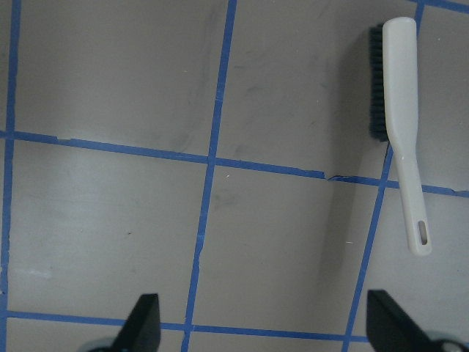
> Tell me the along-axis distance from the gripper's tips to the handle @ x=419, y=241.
Approx. 9.0 inches.
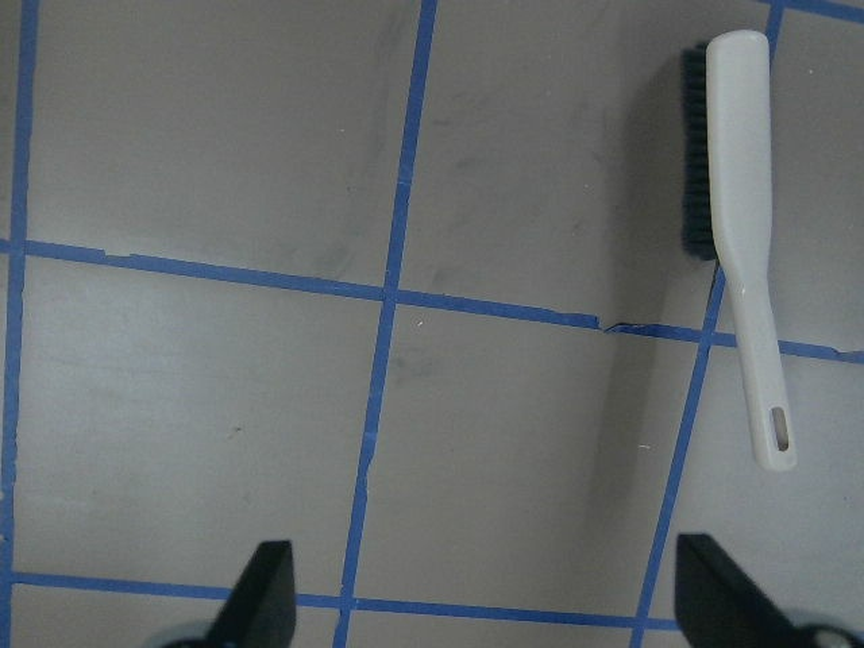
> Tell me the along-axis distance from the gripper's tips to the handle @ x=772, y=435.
Approx. 9.0 inches.
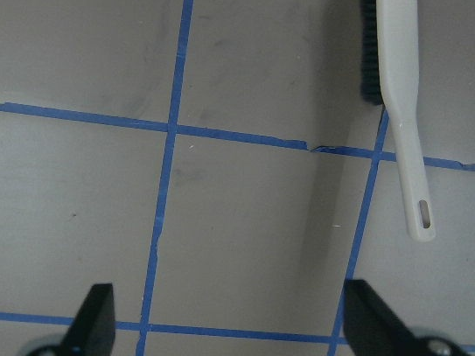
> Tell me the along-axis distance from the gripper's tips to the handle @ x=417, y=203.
Approx. 9.1 inches.
